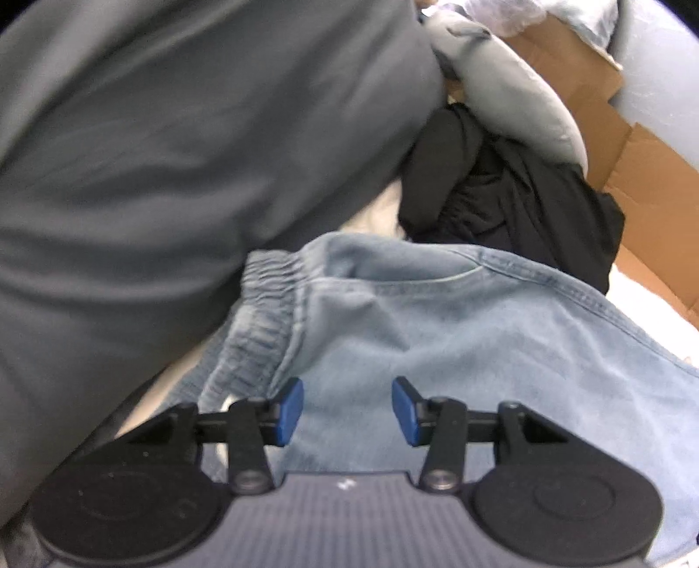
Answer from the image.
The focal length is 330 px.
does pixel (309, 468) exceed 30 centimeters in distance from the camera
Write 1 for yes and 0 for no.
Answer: 0
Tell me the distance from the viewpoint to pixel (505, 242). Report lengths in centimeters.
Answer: Somewhere near 26.4 centimeters.
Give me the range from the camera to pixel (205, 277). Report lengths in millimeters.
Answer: The depth is 198 millimeters.
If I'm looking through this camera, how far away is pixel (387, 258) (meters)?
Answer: It's about 0.237 meters away.
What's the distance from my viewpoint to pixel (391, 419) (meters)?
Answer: Somewhere near 0.210 meters.
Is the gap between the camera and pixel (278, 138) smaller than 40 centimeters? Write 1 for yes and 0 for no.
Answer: 1
